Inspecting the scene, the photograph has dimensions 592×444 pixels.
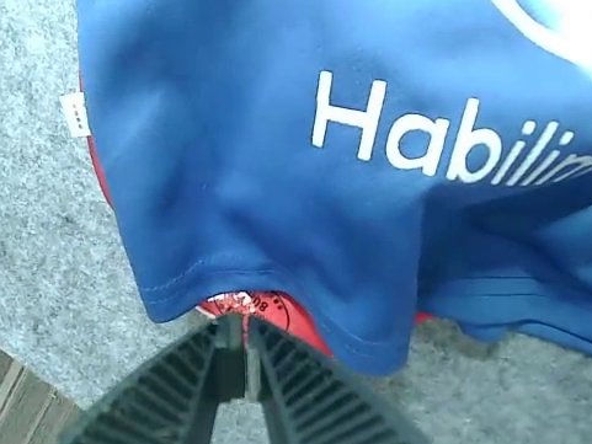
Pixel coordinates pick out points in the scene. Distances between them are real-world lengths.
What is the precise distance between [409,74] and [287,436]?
85mm

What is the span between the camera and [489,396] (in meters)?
0.23

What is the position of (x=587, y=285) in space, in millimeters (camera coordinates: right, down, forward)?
(102, 23, 199)

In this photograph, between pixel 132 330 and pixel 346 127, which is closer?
pixel 346 127

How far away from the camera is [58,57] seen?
0.24 metres

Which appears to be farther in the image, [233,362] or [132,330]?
[132,330]

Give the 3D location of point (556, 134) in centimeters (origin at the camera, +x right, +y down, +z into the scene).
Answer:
(6.4, -2.1, 14.0)

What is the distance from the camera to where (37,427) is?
3.632 feet

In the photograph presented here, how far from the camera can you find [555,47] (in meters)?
0.14

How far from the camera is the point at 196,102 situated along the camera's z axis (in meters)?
0.17

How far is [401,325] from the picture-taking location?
16.5cm

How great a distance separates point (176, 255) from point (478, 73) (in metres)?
0.11

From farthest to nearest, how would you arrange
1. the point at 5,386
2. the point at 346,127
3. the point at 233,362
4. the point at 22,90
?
1. the point at 5,386
2. the point at 22,90
3. the point at 346,127
4. the point at 233,362

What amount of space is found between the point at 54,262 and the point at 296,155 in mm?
158

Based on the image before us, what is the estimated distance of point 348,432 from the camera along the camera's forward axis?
9.0 cm

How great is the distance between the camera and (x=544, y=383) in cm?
22.2

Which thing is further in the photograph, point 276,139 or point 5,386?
point 5,386

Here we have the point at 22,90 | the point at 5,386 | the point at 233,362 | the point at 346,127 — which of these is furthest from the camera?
the point at 5,386

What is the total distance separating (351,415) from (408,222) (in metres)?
0.06

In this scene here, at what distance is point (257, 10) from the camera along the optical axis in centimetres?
14.6

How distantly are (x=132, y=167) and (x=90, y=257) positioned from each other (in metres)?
0.10

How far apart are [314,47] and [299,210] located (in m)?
0.04

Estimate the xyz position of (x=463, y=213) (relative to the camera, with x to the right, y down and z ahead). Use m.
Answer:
(0.052, -0.003, 0.174)
